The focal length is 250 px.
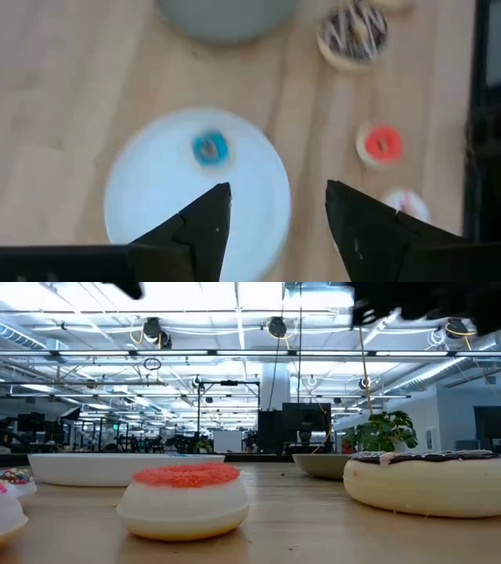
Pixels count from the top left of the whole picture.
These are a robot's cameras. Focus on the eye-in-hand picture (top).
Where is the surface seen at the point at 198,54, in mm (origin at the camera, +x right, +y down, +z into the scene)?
(-69, -112, 321)

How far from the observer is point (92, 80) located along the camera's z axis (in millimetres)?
314

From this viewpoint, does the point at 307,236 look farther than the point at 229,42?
No

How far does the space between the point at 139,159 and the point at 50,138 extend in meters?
0.118

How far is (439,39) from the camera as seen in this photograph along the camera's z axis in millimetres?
328

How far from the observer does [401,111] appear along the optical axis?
308mm

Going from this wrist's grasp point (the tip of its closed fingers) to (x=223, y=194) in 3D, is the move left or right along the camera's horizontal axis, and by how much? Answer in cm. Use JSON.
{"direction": "left", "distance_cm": 2.1}

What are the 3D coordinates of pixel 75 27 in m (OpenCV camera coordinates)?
(-0.231, -0.153, 0.328)

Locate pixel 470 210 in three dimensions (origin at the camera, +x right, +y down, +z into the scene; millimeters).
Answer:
(247, 76, 285)

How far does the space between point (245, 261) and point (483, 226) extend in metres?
0.269

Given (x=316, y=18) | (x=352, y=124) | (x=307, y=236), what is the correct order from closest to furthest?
(x=307, y=236) → (x=352, y=124) → (x=316, y=18)

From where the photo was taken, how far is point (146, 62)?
31.8cm

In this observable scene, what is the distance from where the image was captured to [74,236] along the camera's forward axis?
27.6cm

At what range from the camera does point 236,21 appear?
325 mm

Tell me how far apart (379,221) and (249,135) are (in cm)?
22.0

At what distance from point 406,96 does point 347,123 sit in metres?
0.084

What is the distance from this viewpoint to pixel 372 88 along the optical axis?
0.313m

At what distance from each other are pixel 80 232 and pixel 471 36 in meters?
0.536

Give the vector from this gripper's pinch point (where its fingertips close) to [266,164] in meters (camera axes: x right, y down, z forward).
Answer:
(0.005, 0.004, 0.170)

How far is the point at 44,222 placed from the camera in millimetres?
279

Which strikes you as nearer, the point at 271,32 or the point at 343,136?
the point at 343,136

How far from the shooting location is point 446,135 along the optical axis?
0.303 meters

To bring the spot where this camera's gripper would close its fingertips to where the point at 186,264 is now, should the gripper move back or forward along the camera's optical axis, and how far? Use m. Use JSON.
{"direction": "back", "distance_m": 0.053}

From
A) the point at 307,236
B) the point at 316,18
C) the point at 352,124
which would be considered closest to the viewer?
the point at 307,236

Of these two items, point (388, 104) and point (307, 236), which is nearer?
point (307, 236)

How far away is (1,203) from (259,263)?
0.972 ft

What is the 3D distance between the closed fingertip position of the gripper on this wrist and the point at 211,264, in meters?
0.045
